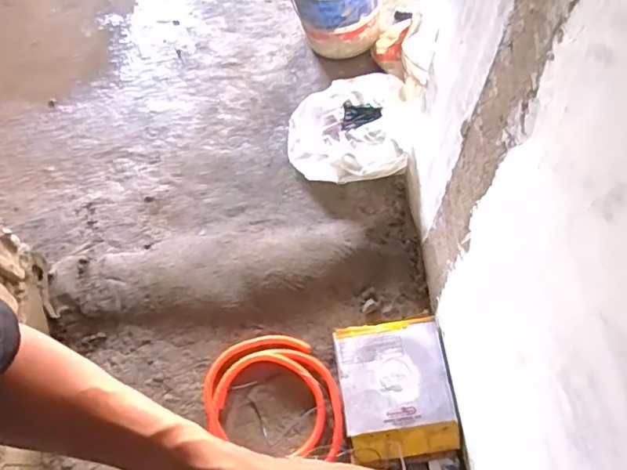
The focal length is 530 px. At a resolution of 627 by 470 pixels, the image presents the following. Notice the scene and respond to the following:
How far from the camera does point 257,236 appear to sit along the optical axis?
1458 millimetres

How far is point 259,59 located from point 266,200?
50.3 centimetres

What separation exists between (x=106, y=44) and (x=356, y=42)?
85.0cm

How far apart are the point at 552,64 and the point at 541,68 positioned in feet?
0.102

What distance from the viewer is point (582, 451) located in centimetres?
67.1

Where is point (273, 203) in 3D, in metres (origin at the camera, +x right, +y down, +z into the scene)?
(-0.115, -0.091, 1.523)

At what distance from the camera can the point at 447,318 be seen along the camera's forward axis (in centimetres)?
125.2

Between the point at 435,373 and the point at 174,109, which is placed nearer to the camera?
the point at 435,373

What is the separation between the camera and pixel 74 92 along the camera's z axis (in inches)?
67.36

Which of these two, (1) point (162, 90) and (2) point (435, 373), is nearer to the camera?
(2) point (435, 373)

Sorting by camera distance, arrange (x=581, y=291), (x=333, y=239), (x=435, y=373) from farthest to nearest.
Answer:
(x=333, y=239), (x=435, y=373), (x=581, y=291)

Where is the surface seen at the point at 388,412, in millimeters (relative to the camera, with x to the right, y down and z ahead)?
(168, 398, 1198)

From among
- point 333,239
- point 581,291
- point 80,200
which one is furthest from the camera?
point 80,200

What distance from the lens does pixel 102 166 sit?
63.55 inches

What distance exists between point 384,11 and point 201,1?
0.611 m

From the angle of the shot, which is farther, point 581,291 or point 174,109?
point 174,109

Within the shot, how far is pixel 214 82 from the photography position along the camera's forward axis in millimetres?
1688

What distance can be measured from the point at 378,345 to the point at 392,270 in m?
0.214

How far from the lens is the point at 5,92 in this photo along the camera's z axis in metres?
1.712

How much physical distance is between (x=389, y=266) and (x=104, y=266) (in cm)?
75.7

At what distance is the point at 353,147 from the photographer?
141.3 cm

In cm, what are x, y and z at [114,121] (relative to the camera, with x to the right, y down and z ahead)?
(-62.4, -35.6, 167.9)

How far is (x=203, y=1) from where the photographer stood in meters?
1.789
